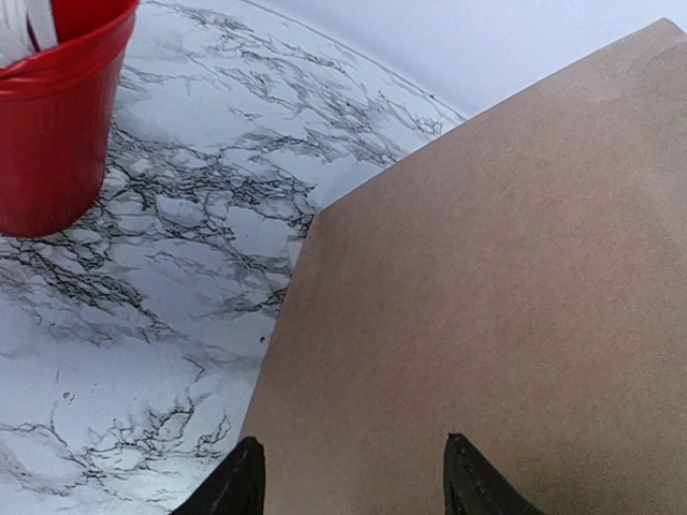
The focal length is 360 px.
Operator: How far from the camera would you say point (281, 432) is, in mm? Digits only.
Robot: 189
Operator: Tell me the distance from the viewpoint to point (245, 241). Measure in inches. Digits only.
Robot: 11.0
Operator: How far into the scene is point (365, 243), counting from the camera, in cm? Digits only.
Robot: 23.4
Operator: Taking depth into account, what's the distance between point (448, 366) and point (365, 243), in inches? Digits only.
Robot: 4.8
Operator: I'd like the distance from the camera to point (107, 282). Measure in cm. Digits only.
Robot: 20.2
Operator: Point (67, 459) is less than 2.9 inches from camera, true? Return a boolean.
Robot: false
